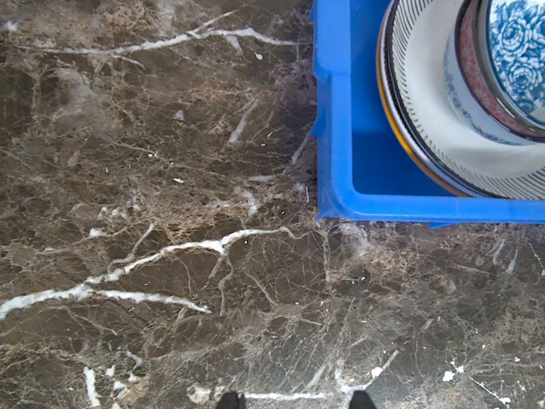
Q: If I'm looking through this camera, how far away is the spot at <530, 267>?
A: about 28.8 centimeters
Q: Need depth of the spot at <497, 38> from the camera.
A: about 23.3 centimeters
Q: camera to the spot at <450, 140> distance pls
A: about 25.9 centimeters
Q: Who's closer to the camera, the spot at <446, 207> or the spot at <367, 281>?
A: the spot at <446, 207>
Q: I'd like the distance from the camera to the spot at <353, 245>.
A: about 27.5 centimeters
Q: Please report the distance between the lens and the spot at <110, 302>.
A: about 24.9 centimeters
